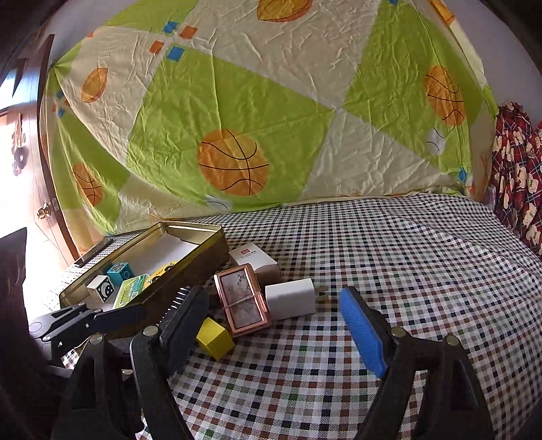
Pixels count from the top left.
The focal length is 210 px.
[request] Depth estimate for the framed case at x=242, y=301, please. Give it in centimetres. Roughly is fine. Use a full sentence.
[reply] The framed case at x=242, y=301 is at a depth of 20 centimetres.
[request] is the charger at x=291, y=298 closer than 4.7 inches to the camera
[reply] No
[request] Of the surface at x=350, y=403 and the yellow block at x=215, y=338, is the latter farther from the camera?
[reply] Yes
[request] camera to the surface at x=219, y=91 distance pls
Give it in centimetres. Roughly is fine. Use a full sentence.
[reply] Measured from the camera, the surface at x=219, y=91 is 35 centimetres away.
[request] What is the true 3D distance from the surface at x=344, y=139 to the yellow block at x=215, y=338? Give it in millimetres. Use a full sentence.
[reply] The segment joining the surface at x=344, y=139 and the yellow block at x=215, y=338 has a length of 410 millimetres.
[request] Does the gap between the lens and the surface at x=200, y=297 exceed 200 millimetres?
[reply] No
